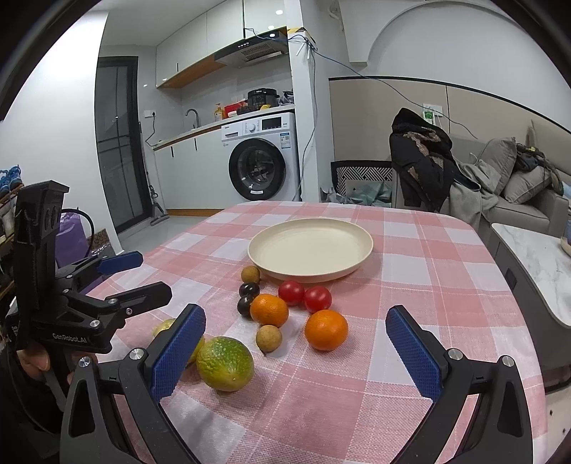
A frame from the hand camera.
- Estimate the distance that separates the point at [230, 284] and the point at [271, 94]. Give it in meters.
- 1.89 m.
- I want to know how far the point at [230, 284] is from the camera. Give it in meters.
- 0.30 m.
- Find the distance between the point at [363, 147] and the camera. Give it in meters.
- 1.69 m.
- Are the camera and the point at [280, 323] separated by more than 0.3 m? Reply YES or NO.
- NO.
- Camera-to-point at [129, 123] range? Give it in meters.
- 1.60 m.
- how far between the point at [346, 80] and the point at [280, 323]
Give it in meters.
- 2.00 m.
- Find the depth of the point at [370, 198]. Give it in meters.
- 1.71 m.
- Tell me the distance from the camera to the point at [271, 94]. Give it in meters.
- 1.58 m.
